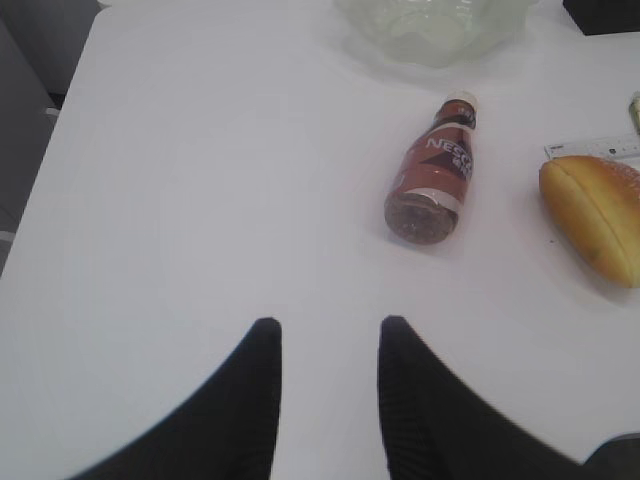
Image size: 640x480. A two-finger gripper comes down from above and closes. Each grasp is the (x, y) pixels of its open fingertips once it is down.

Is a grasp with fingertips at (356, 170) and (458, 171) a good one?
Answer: No

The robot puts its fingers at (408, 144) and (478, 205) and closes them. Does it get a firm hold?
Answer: Yes

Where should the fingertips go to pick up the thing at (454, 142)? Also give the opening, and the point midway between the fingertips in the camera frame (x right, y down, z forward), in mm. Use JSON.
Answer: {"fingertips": [[385, 160], [485, 162]], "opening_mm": 85, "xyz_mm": [99, -54, 428]}

